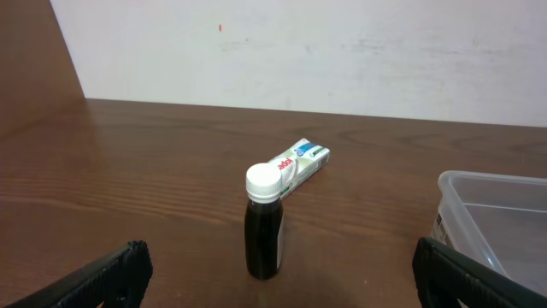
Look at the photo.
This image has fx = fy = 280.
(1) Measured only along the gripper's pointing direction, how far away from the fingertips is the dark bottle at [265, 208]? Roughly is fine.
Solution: 5 in ahead.
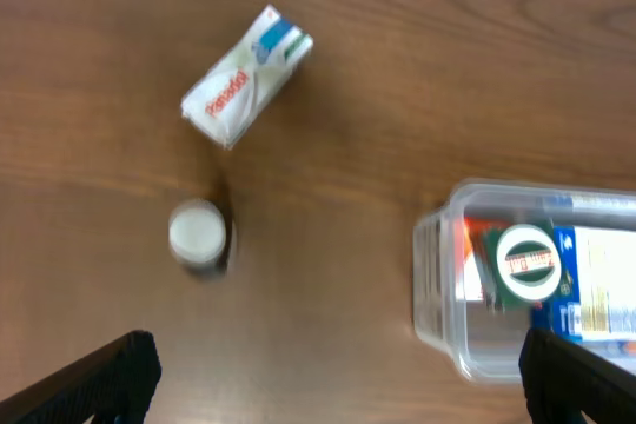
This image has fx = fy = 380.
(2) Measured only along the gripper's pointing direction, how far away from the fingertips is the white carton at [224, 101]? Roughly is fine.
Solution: 10 in ahead.
